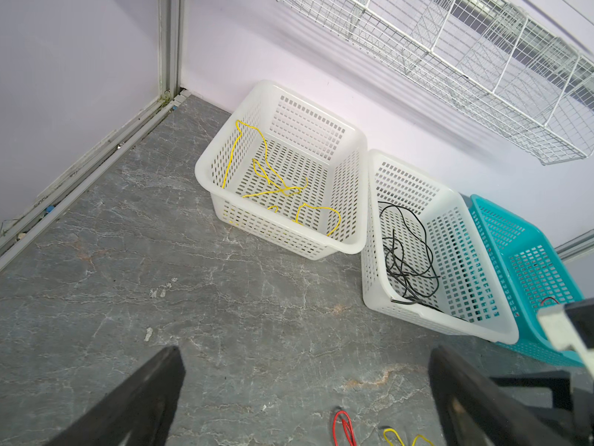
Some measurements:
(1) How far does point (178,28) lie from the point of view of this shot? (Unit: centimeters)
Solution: 51.4 cm
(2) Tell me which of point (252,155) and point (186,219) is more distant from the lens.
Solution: Point (252,155)
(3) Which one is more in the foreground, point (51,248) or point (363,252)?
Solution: Point (51,248)
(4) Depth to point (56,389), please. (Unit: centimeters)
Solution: 25.2 cm
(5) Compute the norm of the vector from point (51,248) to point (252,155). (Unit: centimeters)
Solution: 34.4 cm
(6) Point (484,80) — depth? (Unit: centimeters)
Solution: 50.5 cm
